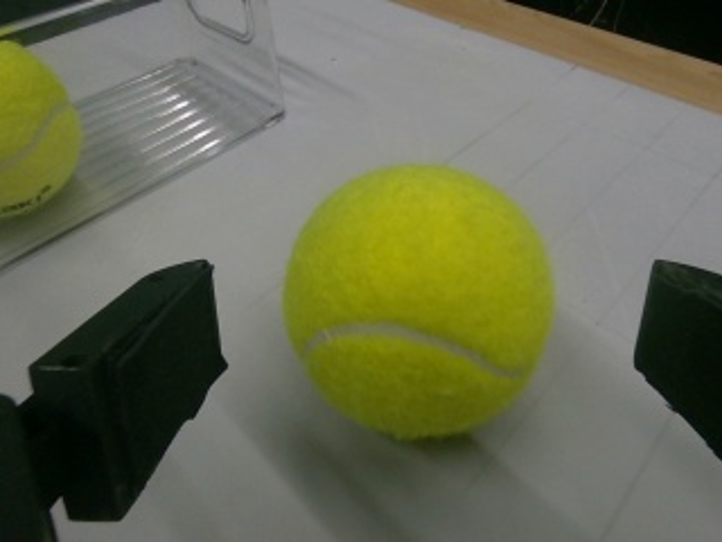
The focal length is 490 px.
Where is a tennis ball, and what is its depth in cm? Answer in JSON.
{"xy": [418, 296], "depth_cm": 9.5}
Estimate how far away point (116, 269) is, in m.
0.18
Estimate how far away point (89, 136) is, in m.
0.23
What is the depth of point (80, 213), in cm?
19.8
